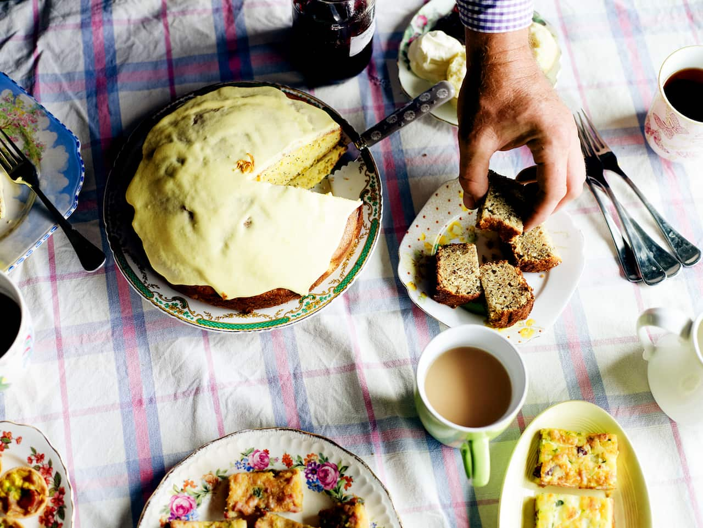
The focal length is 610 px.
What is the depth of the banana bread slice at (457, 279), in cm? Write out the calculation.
Endpoints: (457, 243), (457, 306)
True size ≈ 5.7 cm
Apparent size = 306 − 243 = 63 px
Distance = focal length × true size ÷ apparent size = 610 × 5.7 ÷ 63 = 55.2 cm
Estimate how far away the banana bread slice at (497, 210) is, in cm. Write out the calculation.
Endpoints: (504, 176), (504, 241)
True size ≈ 5.9 cm
Apparent size = 241 − 176 = 65 px
Distance = focal length × true size ÷ apparent size = 610 × 5.9 ÷ 65 = 55.4 cm
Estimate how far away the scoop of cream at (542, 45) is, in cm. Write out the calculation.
Endpoints: (534, 22), (551, 70)
True size ≈ 5.2 cm
Apparent size = √((551 − 534)² + (70 − 22)²) = 51 px
Distance = focal length × true size ÷ apparent size = 610 × 5.2 ÷ 51 = 62.2 cm
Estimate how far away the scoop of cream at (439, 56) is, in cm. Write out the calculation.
Endpoints: (445, 33), (417, 77)
True size ≈ 5.2 cm
Apparent size = √((445 − 417)² + (77 − 33)²) = 52 px
Distance = focal length × true size ÷ apparent size = 610 × 5.2 ÷ 52 = 61.0 cm
